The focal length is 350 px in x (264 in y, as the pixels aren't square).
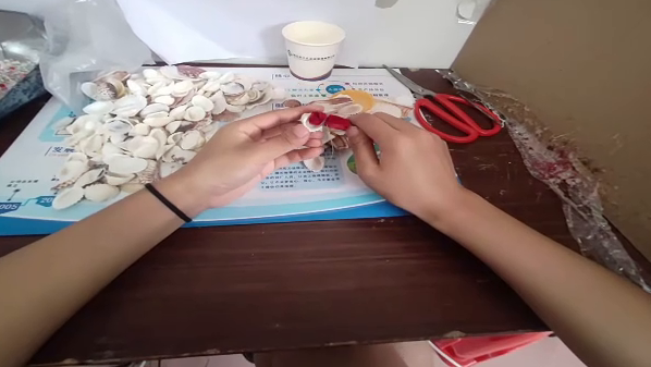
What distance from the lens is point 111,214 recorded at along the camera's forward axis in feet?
0.799

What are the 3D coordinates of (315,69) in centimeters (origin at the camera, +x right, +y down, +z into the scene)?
(-1.3, -18.6, 40.1)

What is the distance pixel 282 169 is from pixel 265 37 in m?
0.241

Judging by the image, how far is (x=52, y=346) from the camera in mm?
249

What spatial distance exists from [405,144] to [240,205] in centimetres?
15.4

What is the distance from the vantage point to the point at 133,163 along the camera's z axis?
31.4 centimetres

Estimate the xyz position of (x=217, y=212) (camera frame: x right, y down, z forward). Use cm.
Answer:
(-8.9, 3.0, 30.1)

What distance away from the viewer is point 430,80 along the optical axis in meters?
0.443

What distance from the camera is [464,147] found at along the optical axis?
376 mm

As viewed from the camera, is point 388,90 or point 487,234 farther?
point 388,90

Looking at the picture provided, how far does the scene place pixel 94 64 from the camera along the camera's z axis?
1.044 ft

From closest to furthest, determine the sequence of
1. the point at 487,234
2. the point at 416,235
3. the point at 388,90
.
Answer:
the point at 487,234
the point at 416,235
the point at 388,90

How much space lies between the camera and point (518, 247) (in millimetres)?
258

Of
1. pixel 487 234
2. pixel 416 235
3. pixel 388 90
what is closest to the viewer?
pixel 487 234

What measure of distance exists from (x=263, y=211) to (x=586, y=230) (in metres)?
0.282

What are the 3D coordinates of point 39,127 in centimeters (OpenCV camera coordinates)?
(-28.8, -7.5, 34.6)

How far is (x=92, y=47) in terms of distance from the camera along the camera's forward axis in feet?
1.047

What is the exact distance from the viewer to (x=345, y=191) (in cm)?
32.5

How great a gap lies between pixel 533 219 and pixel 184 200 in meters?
0.297

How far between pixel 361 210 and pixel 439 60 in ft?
1.052

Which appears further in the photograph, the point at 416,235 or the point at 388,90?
the point at 388,90

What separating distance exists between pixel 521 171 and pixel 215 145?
304mm
